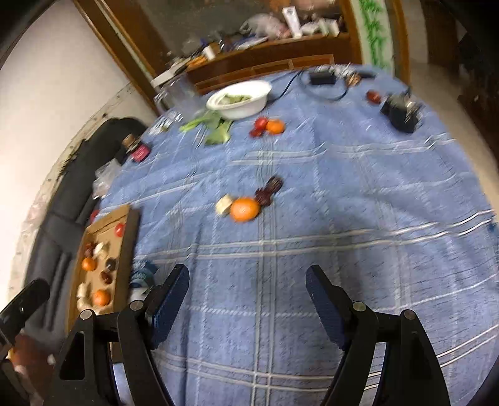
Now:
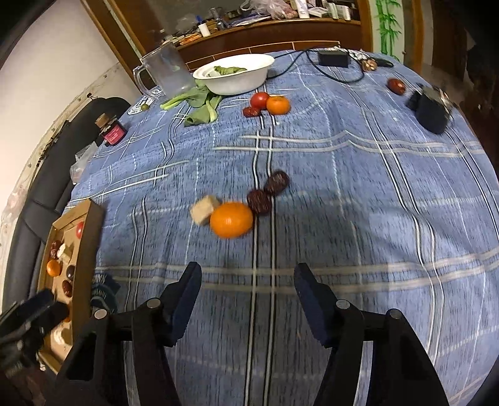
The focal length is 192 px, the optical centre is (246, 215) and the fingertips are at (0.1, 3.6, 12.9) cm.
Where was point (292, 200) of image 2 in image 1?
[286, 194]
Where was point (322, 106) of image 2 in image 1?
[309, 124]
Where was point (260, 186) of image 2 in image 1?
[263, 187]
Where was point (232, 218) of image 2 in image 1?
[245, 207]
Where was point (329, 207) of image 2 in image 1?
[311, 197]
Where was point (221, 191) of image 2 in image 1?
[237, 192]
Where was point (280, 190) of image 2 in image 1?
[277, 188]
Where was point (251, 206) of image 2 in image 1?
[257, 201]
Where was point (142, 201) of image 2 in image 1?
[177, 203]
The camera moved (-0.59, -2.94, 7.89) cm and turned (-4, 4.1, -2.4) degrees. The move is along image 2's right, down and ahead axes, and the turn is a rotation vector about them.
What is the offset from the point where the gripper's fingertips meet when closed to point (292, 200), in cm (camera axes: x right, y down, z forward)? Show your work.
Same point in image 1: (286, 194)
Lens distortion: small
With the camera's turn undone = (286, 194) rotated by (4, -4.1, 2.4) degrees = (273, 182)
Disparity in x = 273 - 292 = -19 px
Pixels from centre = 273 - 246 = 27 px
Depth = (focal length · move right - pixels from centre · move ahead) / disparity = (192 · (-0.59) - 27 · 7.89) / (-19) = (-113.28 - 213.03) / (-19) = -326.31 / (-19) = 17.2 cm
Right of the camera = (x - centre x) · depth / focal length = (292 - 246) · 17.2 / 192 = 4.1 cm
Down from the camera = (y - centre y) · depth / focal length = (200 - 215) · 17.2 / 192 = -1.3 cm
Offset = (right, down, depth) - fingertips = (4.1, -1.3, 17.2) - (0.1, 3.6, 12.9) = (4.0, -4.9, 4.3) cm
Between the fingers? no
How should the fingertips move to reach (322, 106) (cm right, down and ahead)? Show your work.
Same point in image 1: (309, 124)
Lens distortion: too large to triangulate
Depth by eye ≈ 20.7 cm
Right of the camera ≈ 9.9 cm
Down from the camera ≈ -14.2 cm
Offset = (right, down, depth) - fingertips = (9.9, -14.2, 20.7) - (0.1, 3.6, 12.9) = (9.8, -17.8, 7.8) cm
Between the fingers? no
